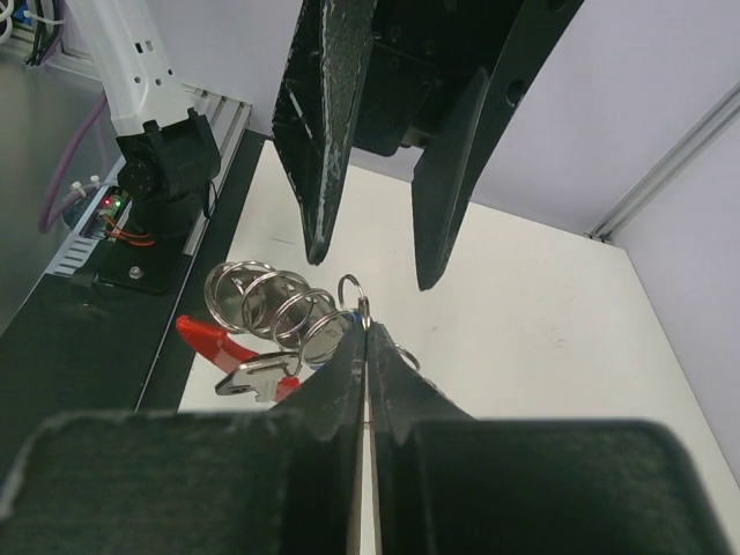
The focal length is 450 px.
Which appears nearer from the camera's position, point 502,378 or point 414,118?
point 414,118

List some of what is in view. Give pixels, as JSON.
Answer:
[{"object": "keyring", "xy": [274, 303]}]

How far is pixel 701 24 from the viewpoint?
63.4 cm

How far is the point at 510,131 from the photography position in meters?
0.765

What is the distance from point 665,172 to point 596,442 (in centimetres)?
93.0

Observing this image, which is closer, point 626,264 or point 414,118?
point 414,118

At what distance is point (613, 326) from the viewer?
0.704 metres

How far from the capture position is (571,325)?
2.210ft

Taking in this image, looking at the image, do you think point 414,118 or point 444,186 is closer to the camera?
point 444,186

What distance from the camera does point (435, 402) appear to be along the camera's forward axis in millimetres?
84

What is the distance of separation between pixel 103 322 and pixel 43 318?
0.050 metres

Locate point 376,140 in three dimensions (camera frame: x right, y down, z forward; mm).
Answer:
(2, -68, 215)

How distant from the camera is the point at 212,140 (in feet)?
1.516

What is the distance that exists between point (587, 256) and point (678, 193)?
0.180 m

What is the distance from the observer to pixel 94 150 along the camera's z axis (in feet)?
1.885

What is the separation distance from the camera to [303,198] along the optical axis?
0.586 feet

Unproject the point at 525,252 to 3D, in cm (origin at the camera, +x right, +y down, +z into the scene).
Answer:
(25.7, -5.1, 75.1)

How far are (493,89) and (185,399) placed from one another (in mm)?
382
